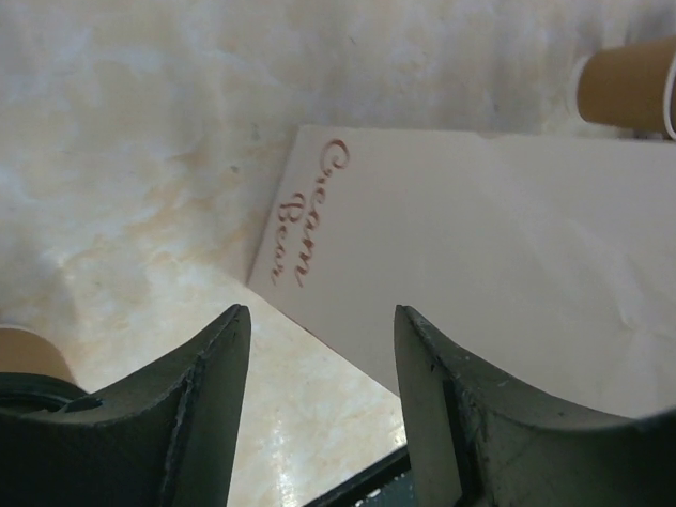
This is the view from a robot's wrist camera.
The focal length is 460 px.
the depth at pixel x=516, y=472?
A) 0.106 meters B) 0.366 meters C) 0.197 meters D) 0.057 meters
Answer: D)
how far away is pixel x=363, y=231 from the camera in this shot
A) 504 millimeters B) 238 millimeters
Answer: B)
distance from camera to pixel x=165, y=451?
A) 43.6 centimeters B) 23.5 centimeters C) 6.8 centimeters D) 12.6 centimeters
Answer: C)
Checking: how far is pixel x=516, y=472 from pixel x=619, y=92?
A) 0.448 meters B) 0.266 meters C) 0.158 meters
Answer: A)
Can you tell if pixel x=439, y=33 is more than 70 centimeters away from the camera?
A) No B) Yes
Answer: A)
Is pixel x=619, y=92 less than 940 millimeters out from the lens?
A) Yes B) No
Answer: A)
